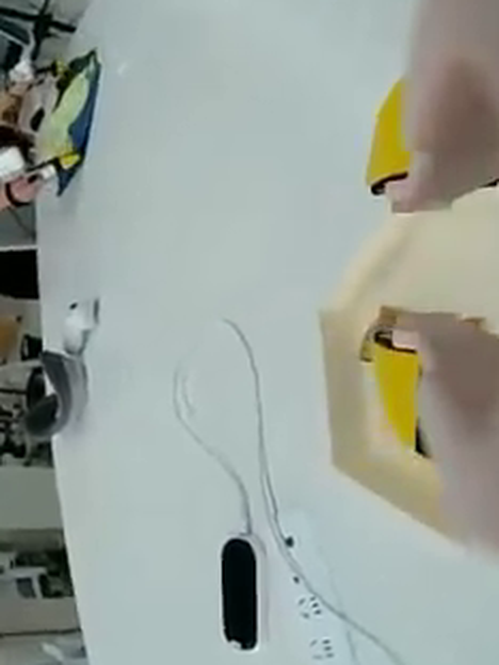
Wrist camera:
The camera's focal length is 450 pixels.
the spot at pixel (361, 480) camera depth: 28 centimetres
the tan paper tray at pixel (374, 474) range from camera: 28 centimetres
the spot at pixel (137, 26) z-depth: 76 centimetres
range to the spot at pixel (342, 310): 32 centimetres
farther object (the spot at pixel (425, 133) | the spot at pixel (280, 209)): the spot at pixel (280, 209)
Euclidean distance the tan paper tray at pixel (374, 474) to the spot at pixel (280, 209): 25 centimetres
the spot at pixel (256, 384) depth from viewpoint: 41 centimetres
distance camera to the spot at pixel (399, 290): 30 centimetres
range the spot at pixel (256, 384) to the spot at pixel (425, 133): 35 centimetres
